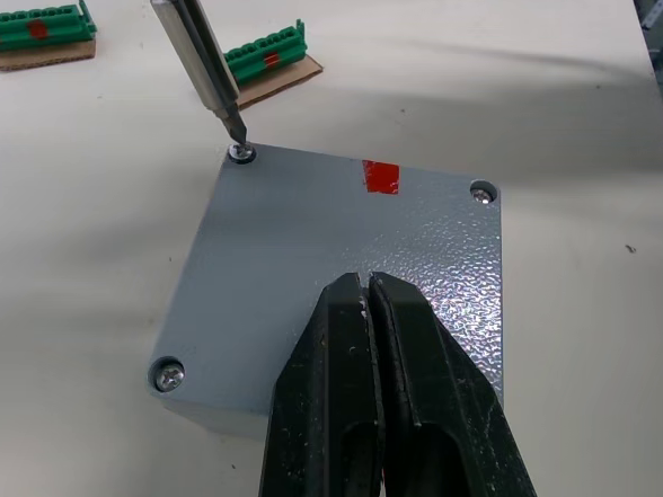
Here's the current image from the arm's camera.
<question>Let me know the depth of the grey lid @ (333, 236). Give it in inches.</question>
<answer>approx. 4.1 inches</answer>
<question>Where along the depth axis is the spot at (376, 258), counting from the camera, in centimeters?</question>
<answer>approx. 10.3 centimeters</answer>
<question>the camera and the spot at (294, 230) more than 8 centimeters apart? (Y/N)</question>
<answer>Y</answer>
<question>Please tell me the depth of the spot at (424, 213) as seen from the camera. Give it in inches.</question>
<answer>approx. 4.3 inches</answer>
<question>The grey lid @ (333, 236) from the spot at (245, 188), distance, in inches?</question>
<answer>approx. 1.0 inches</answer>
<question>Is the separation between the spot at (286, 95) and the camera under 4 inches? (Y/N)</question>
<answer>N</answer>
